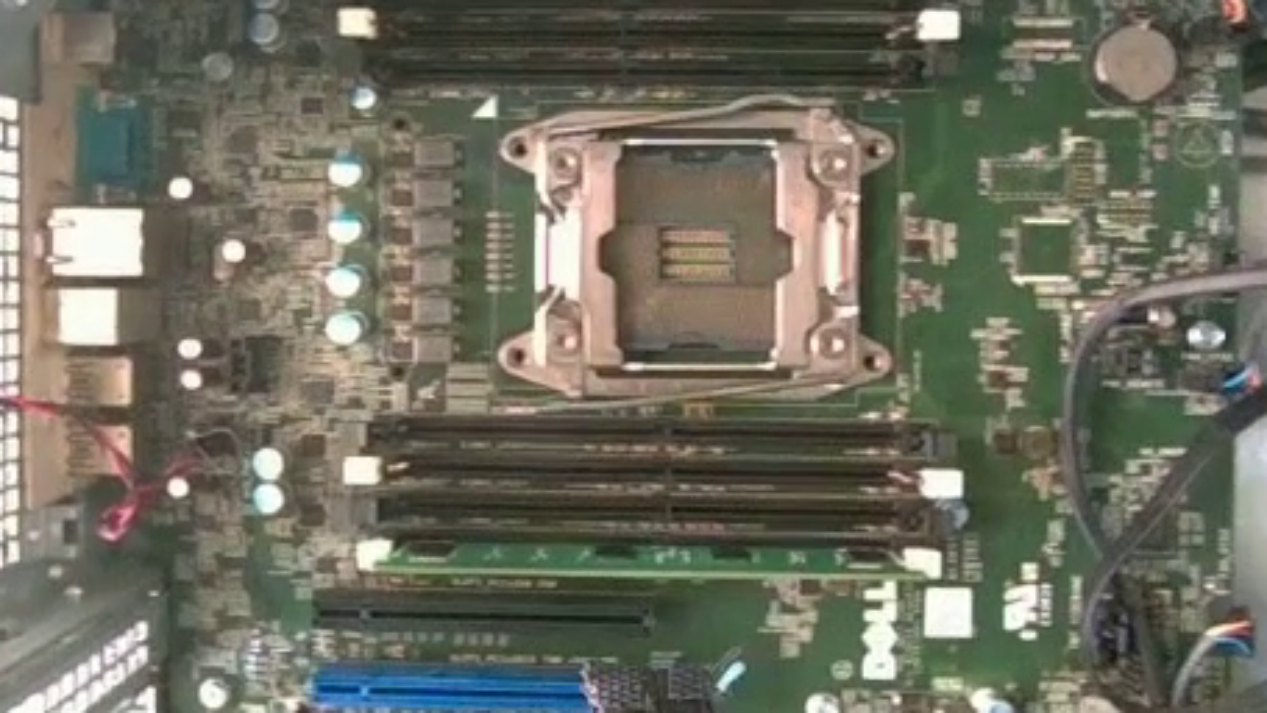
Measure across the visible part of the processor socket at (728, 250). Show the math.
Real size ≈ 8.5 cm
Edge pixels: (536, 250), (856, 250)
Apparent size = 856 − 536 = 320 px
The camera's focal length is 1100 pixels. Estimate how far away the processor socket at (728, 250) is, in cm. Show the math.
Depth = focal length × real size / apparent size = 1100 × 8.5 / 320 = 29.2 cm
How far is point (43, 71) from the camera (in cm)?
27.3
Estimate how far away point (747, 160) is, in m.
0.293
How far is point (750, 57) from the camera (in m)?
0.292
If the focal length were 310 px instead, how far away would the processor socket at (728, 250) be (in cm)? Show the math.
Depth = focal length × real size / apparent size = 310 × 8.5 / 320 = 8.2 cm
